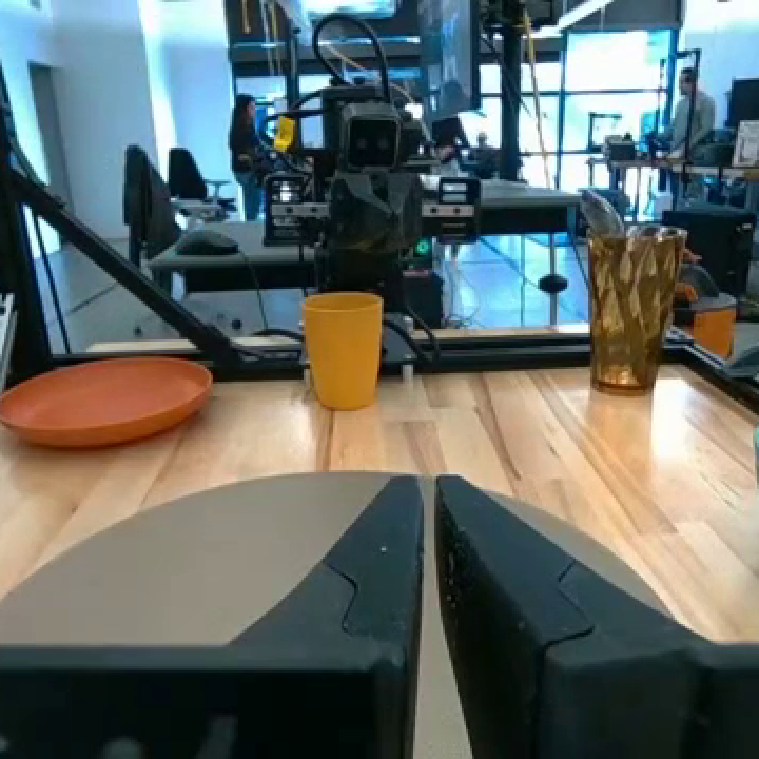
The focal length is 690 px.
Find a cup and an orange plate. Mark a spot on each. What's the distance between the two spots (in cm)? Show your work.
Cup: pixel (342, 315), depth: about 63.2 cm
Orange plate: pixel (93, 403), depth: about 68.9 cm
Difference across the image: about 26.6 cm
Depth difference = 68.9 - 63.2 = 5.7 cm
Straight-line distance = sqrt(difference across the image^2 + depth difference^2) = sqrt(26.6^2 + 5.7^2) = 27.2 cm
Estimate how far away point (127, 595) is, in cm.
40.0
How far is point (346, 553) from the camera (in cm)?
7.8
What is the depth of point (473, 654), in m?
0.09
